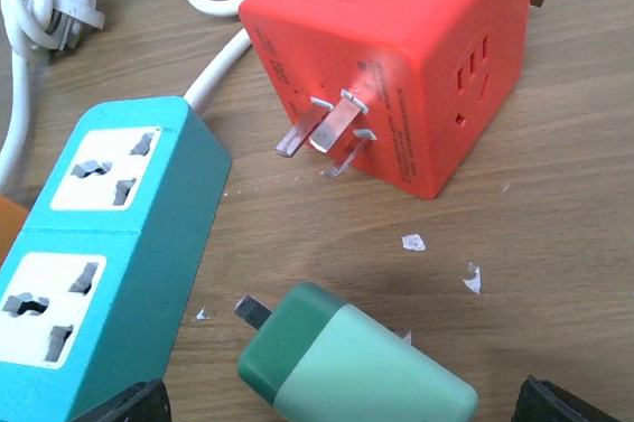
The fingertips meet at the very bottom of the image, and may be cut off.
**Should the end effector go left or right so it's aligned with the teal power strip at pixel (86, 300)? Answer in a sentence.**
With the gripper as reference, the teal power strip at pixel (86, 300) sits to the left.

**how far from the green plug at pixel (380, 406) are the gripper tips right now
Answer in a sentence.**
The gap between the jaw tips and the green plug at pixel (380, 406) is about 1.7 centimetres.

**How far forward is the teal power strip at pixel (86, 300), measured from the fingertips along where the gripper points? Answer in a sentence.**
Along the gripper's pointing direction, the teal power strip at pixel (86, 300) lies ahead of the fingertips by 3.4 centimetres.

